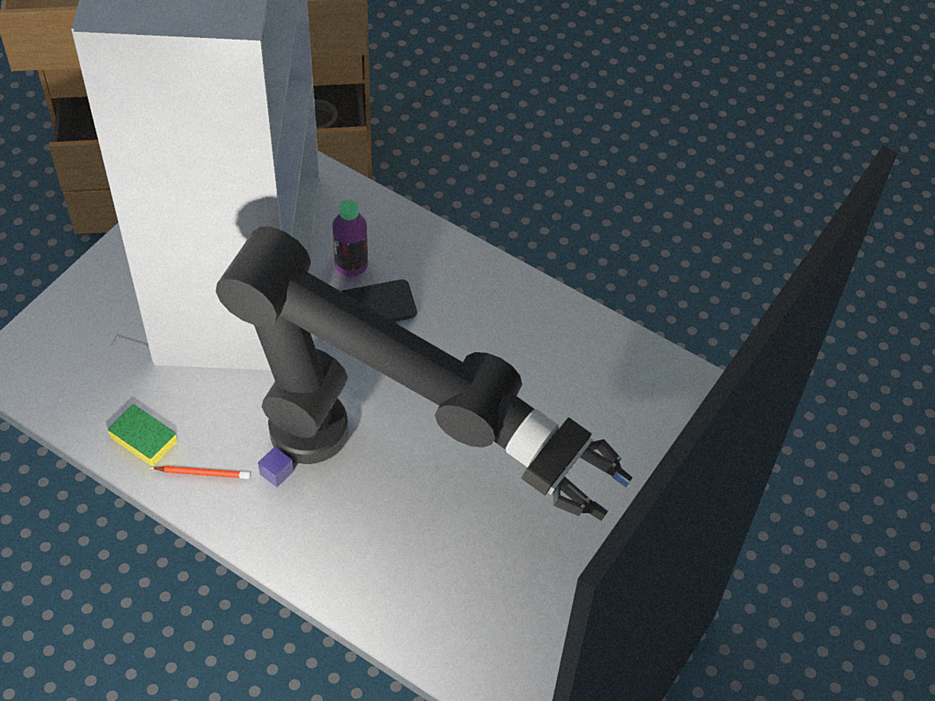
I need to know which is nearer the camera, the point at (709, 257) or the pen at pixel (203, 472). pen at pixel (203, 472)
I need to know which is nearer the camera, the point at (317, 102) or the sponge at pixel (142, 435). sponge at pixel (142, 435)
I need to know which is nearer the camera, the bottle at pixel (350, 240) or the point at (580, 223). bottle at pixel (350, 240)
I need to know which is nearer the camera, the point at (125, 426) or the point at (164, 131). point at (164, 131)
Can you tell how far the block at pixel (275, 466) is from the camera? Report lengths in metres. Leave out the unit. 2.13
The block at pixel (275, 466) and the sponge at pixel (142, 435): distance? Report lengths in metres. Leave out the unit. 0.21
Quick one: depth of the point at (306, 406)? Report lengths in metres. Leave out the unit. 2.07
